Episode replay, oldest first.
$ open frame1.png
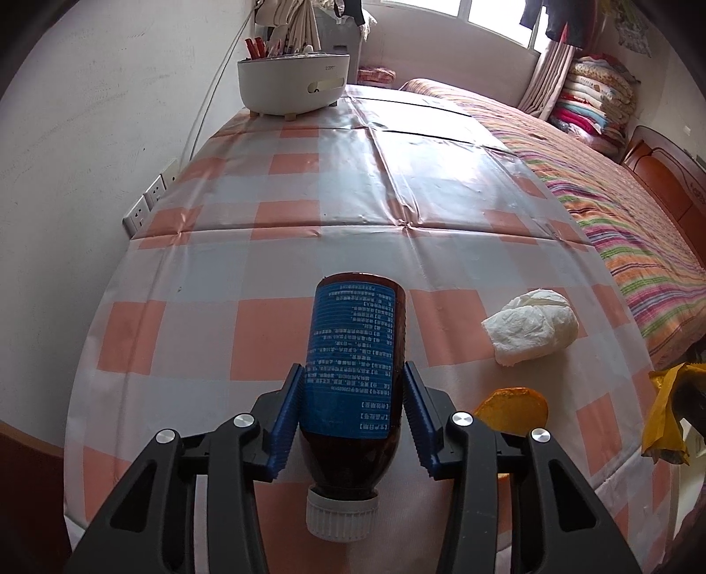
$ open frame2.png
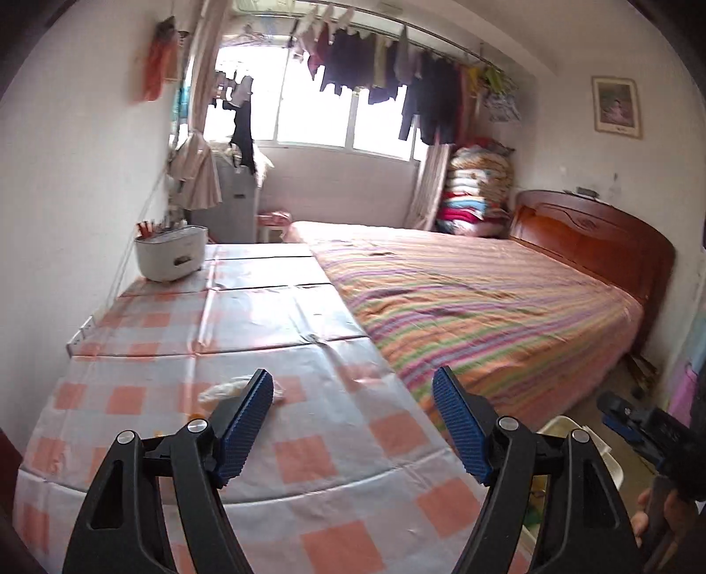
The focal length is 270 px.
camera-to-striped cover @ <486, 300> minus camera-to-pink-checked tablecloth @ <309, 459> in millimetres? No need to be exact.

456 millimeters.

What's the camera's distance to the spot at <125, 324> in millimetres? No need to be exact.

389 millimeters.

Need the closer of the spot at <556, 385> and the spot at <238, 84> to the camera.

The spot at <556, 385>.

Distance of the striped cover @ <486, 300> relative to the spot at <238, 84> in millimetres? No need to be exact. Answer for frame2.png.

1905 millimeters.

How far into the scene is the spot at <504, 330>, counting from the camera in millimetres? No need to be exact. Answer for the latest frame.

529 millimeters.

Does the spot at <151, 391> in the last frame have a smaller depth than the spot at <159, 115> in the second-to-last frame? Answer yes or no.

Yes.

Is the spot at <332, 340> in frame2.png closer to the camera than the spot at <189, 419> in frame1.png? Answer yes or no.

No.

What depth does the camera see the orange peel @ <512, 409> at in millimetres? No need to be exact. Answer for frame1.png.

112 millimeters.

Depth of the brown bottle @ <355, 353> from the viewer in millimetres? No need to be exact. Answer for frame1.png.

96 millimeters.

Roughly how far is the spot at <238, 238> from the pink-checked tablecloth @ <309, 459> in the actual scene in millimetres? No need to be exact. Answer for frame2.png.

2085 millimeters.

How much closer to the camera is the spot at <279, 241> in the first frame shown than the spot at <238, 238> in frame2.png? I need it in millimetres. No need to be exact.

1813 millimeters.

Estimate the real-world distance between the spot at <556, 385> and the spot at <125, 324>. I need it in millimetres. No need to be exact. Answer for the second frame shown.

1015 millimeters.

